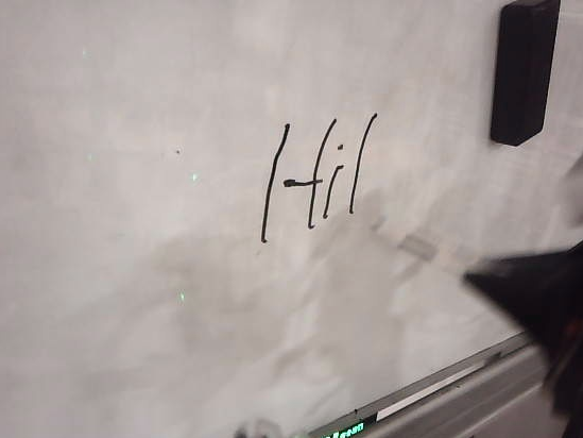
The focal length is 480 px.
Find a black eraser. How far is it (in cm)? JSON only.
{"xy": [525, 68], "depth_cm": 41.5}
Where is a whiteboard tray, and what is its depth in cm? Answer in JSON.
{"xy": [457, 410], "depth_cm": 61.4}
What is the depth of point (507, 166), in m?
0.52
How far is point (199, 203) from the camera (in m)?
0.30
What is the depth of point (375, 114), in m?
0.37
